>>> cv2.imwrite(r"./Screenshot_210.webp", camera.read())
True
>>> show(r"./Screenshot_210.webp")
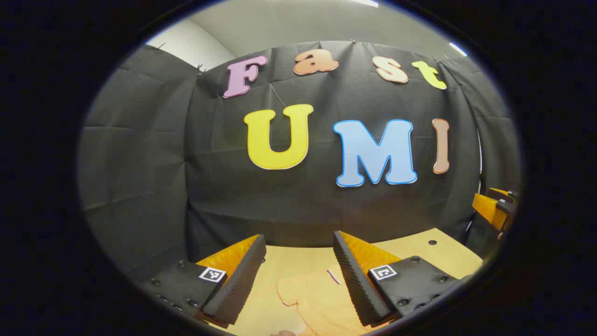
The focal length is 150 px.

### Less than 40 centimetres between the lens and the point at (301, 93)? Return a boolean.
False

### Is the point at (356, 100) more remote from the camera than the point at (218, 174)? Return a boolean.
False

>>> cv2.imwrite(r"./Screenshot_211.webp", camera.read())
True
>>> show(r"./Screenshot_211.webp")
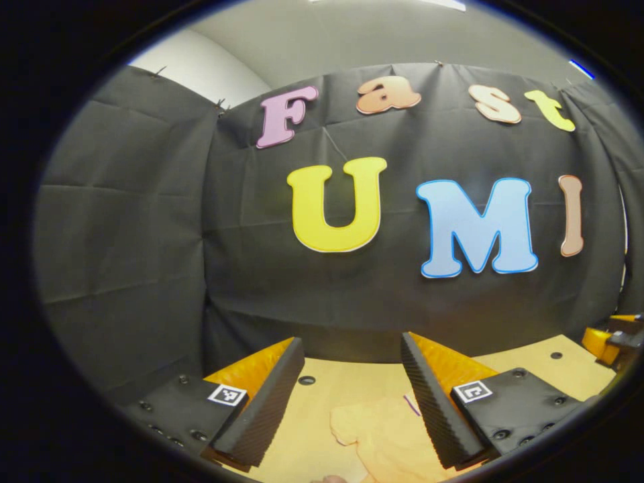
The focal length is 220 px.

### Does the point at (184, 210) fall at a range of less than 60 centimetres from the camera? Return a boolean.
False

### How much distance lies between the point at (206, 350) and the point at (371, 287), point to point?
92.1 centimetres.

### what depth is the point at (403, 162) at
68.8 centimetres.

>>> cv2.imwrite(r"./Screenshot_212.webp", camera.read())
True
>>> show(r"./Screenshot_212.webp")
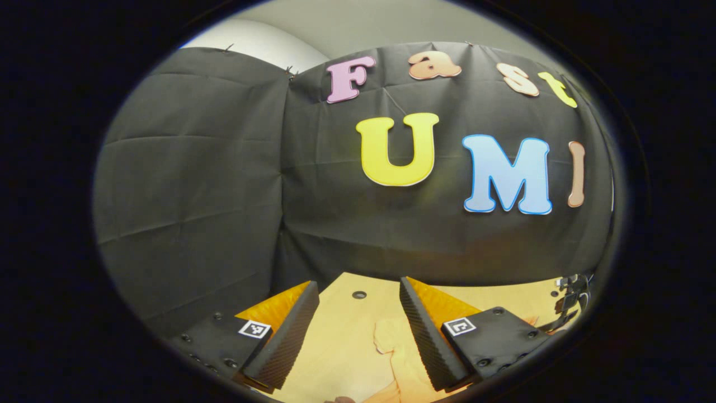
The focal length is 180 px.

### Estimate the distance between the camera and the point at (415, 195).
71.9 centimetres.

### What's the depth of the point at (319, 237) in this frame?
94.3 centimetres.

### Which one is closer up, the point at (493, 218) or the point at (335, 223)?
The point at (493, 218).

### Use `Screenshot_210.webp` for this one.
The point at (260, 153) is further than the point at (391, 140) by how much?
16.6 centimetres.

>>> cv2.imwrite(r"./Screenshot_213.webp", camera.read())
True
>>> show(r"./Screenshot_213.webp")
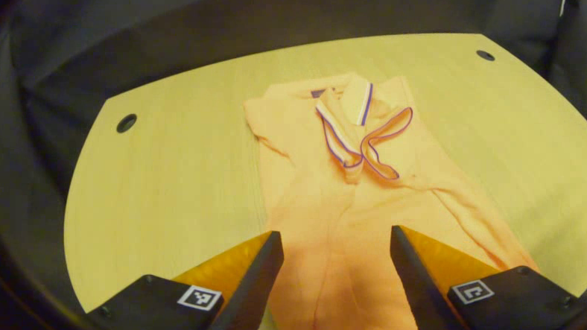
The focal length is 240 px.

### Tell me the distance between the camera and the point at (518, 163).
22.0 centimetres.

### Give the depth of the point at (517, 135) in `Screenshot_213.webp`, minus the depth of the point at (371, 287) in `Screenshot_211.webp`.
-44.3 centimetres.

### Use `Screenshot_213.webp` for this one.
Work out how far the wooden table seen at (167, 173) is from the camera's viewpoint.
34.9 centimetres.

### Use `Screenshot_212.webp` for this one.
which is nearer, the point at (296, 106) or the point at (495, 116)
The point at (495, 116).

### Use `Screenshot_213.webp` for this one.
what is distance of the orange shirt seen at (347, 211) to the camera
24.5 centimetres.

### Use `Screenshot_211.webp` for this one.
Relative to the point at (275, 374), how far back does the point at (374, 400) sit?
35.8 centimetres.

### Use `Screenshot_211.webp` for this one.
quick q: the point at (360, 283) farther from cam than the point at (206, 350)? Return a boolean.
False

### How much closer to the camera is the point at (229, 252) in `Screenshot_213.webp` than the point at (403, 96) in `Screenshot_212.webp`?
63.4 centimetres.

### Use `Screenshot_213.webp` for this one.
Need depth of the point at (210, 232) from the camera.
27.0 centimetres.

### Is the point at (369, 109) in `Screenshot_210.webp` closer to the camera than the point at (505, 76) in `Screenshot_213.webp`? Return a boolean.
False

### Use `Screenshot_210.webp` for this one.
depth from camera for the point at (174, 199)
74.4 centimetres.

